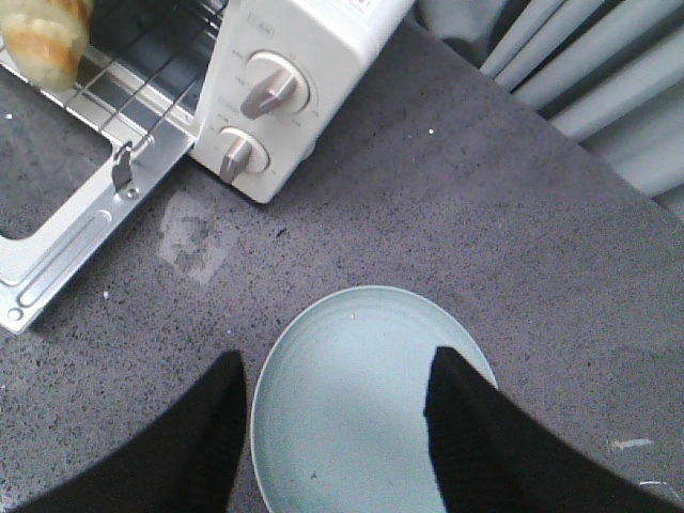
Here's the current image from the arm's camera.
the depth at the pale blue plate at (322, 429) (centimeters)?
=> about 37.6 cm
The surface at (422, 250) or the surface at (613, 475), which one's closer?
=> the surface at (613, 475)
how far away is the surface at (150, 79) from the camera in this shot
Answer in centimeters.
=> about 36.7 cm
Between the surface at (409, 475) and the surface at (483, 465), which is at greater depth?
=> the surface at (409, 475)
So how far away from us is the surface at (8, 113) in this picture (centimeters)?
=> about 36.6 cm
distance camera the surface at (16, 402)
Answer in centimeters.
=> about 31.2 cm
